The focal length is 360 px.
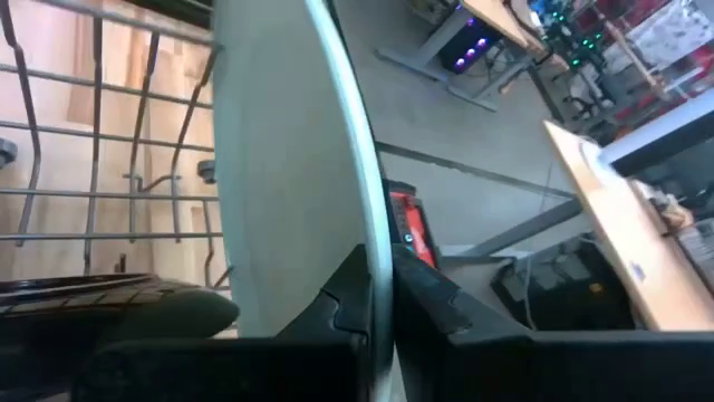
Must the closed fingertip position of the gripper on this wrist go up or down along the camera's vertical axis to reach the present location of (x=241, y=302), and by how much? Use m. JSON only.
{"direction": "down", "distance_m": 0.038}

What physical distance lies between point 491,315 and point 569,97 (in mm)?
6108

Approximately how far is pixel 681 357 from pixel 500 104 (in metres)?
4.128

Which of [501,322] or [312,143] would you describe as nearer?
[501,322]

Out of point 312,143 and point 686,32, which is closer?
point 312,143

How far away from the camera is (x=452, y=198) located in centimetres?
233.4

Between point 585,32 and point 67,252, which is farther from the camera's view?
point 585,32

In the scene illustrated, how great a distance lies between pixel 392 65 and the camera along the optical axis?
2.792 meters

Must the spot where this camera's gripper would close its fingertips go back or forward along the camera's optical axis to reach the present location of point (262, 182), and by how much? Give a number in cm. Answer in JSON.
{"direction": "forward", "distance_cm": 6.2}

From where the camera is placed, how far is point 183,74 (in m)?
0.460

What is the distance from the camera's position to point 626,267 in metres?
1.256

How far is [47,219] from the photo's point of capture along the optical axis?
291 millimetres

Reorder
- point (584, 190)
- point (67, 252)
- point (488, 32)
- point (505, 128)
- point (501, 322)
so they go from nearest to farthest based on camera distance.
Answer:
1. point (501, 322)
2. point (67, 252)
3. point (584, 190)
4. point (488, 32)
5. point (505, 128)

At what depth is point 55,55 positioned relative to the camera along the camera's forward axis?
371mm

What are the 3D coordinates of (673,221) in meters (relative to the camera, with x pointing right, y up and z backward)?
(1.575, -0.112, -1.785)

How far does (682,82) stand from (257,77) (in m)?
6.054

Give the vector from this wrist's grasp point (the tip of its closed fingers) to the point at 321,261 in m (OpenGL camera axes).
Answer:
(-0.023, -0.005, -0.025)

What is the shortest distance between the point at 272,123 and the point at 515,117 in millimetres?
4133

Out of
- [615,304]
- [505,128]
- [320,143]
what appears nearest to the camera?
[320,143]

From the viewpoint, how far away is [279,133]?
0.498ft

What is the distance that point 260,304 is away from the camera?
0.607ft

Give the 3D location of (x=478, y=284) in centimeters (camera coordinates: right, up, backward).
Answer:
(69.1, -47.7, -204.4)

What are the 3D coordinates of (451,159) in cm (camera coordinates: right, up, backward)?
(68.2, 28.3, -258.6)

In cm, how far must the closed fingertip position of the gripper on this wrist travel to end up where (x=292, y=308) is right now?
6.6

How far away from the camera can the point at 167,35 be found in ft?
0.759

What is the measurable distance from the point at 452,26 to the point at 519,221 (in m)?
1.536
